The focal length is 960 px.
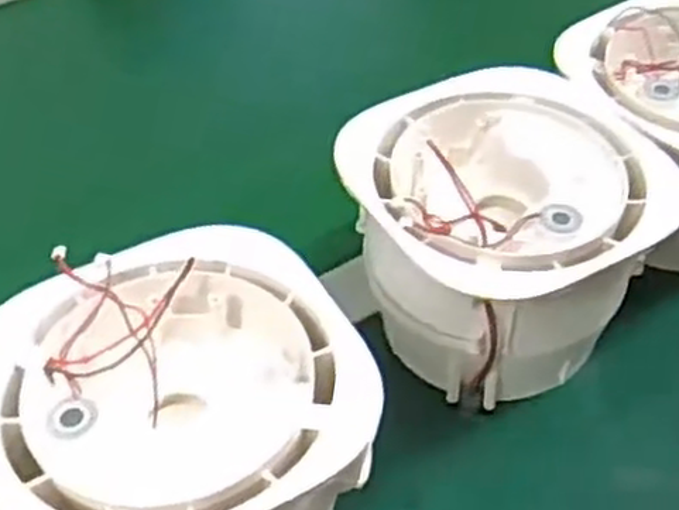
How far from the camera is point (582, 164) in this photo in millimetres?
444

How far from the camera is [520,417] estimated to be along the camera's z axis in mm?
455

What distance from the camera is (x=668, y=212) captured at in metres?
0.42

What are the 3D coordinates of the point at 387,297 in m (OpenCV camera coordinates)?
(0.023, 0.020, 0.450)

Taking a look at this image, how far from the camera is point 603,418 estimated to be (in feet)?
1.52

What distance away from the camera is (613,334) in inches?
19.51

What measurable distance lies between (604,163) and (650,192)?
1.09 inches

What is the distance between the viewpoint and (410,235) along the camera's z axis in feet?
1.35

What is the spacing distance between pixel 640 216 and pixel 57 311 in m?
0.25

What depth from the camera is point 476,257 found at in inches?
15.93

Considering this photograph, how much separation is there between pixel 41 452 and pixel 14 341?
5.4 centimetres

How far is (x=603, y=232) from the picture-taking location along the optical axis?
0.41 metres

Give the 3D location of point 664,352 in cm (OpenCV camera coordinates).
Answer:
(16.7, 5.0, 48.9)

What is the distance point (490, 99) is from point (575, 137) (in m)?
0.05

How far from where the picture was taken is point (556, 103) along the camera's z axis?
1.556 feet

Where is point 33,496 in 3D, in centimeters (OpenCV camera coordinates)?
(-10.3, 8.1, 33.0)
